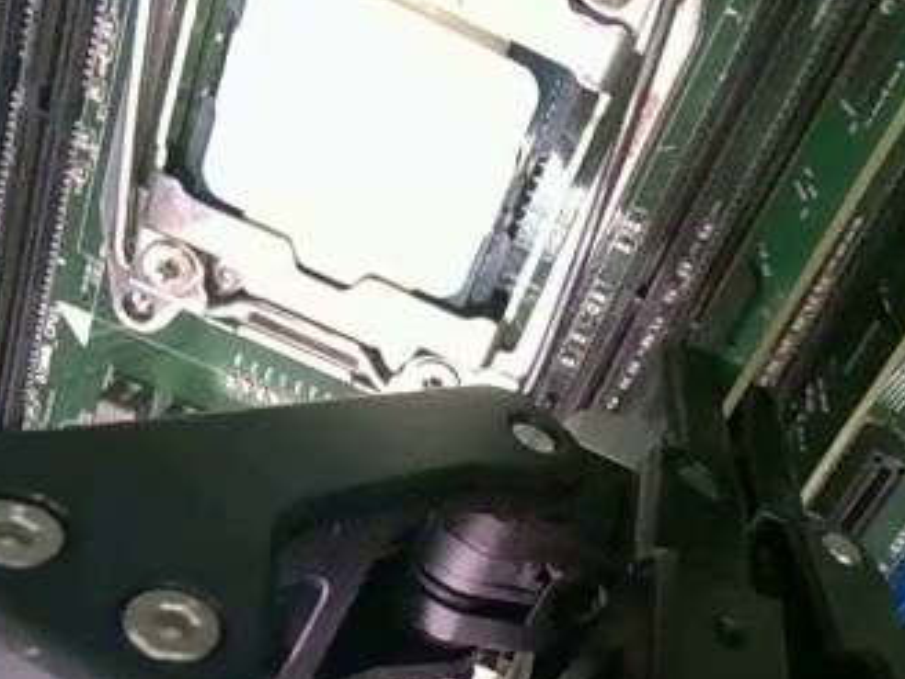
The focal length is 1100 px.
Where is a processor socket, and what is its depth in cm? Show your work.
Position in the image: (406, 81)
Opposite edges: (138, 65), (648, 142)
Span in the image = √((648 - 138)² + (142 - 65)²) = 516 px
Physical span ≈ 7.7 cm
Distance = focal length × physical span / span in the image = 1100 × 7.7 / 516 = 16.4 cm
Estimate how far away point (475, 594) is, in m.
0.111
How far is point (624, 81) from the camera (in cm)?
15.6
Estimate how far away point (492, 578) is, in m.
0.112
